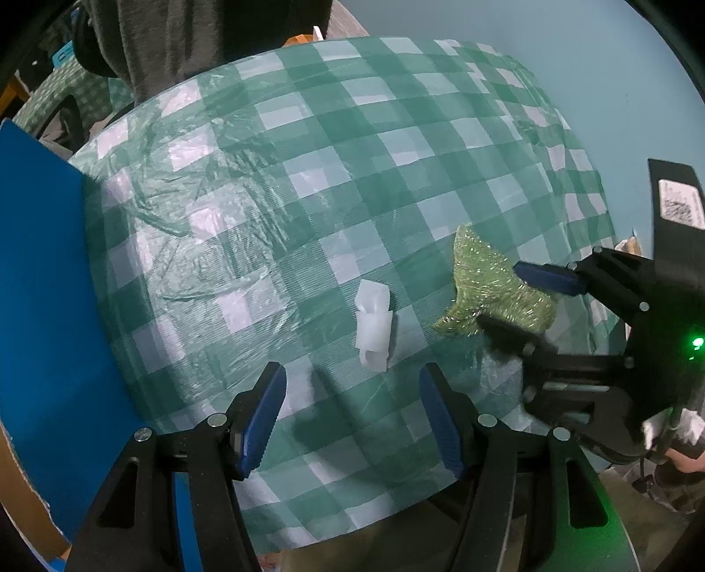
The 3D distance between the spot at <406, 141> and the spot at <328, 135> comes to 5.3 cm.
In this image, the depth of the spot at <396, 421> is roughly 15.4 cm.
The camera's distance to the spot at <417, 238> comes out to 15.8 cm.
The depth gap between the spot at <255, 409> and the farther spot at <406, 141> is 8.0 cm.
